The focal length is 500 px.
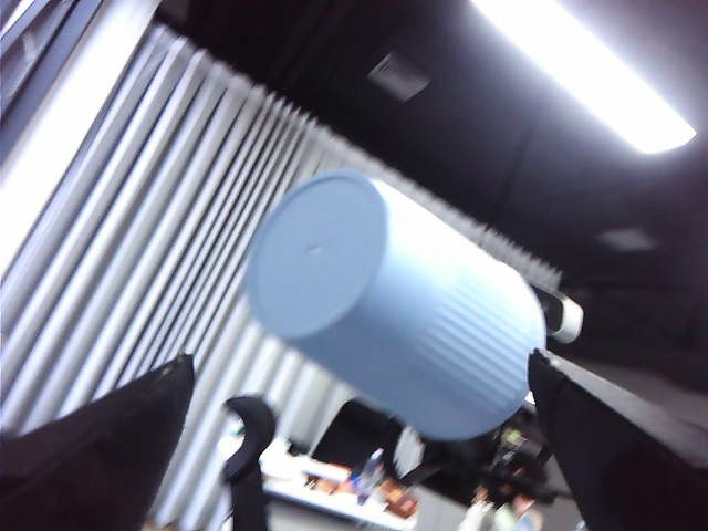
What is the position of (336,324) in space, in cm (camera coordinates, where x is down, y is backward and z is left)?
(1.6, -14.0, 0.7)

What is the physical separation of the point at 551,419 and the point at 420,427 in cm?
4.6

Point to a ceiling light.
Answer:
(585, 68)

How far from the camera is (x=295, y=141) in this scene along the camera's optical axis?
3070 mm

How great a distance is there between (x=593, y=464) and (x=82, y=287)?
286.7 cm

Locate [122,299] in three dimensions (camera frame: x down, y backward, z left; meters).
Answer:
(0.173, -2.648, 1.259)

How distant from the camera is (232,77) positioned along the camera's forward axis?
2.895 metres

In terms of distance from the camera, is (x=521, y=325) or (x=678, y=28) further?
(x=678, y=28)

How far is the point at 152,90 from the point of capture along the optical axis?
2.702 meters

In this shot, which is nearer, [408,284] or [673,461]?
[673,461]

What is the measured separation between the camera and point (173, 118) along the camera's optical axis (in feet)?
8.985

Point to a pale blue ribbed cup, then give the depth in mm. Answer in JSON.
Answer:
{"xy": [377, 309], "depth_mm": 138}

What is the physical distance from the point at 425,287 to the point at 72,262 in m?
2.828

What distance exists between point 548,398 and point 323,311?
0.205 feet

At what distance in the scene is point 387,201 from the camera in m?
0.152

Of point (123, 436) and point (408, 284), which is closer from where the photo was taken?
point (123, 436)

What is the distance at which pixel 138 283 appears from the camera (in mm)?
2682

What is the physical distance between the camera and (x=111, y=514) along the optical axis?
0.095 meters

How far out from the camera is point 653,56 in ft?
6.662
